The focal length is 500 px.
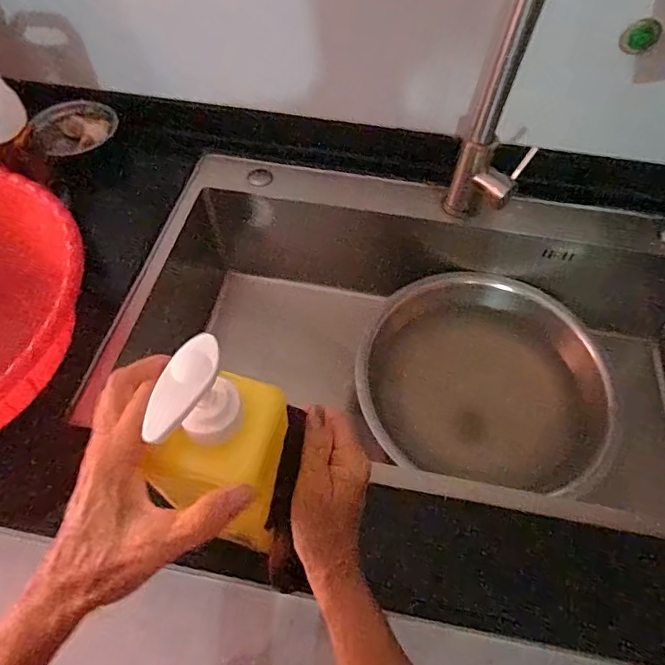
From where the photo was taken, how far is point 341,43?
2.116 feet

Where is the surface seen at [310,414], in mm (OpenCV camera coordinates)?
(-16, 58, 370)

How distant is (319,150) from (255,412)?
546 mm

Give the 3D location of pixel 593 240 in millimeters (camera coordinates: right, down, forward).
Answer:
(387, -139, 739)

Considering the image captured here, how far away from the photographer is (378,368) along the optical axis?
0.780 metres

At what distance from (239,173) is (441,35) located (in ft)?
1.104

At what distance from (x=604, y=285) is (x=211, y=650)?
1.059 m

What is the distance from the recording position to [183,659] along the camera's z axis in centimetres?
104.8

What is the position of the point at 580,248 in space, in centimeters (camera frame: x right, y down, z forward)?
(37.5, -12.8, 75.5)

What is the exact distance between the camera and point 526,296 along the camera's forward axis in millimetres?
773

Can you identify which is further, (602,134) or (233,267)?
(233,267)

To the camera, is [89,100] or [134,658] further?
[134,658]

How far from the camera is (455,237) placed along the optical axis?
771mm

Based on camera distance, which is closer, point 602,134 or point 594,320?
point 602,134

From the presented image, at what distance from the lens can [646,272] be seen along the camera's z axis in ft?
2.431

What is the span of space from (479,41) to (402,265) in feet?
1.091

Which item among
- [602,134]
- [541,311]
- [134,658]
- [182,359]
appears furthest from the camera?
[134,658]

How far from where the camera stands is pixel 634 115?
0.649 m

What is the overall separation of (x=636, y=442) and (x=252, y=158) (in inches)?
28.80

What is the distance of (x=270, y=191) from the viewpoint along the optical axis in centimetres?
76.6

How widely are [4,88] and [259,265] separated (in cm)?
40.4

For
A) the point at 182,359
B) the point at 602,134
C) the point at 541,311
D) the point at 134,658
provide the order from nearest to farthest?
the point at 182,359 < the point at 602,134 < the point at 541,311 < the point at 134,658

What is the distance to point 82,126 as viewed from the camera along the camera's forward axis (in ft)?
2.405
